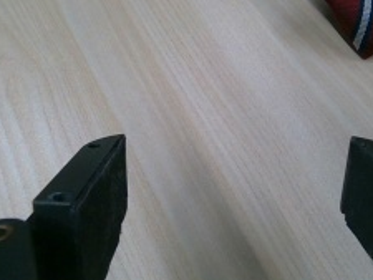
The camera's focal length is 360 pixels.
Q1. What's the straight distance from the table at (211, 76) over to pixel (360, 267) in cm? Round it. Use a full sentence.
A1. The table at (211, 76) and pixel (360, 267) are 10 centimetres apart.

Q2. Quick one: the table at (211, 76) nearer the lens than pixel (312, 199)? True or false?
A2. False

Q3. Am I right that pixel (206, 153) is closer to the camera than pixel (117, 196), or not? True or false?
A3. False

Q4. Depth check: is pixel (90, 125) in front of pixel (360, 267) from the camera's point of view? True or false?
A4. False

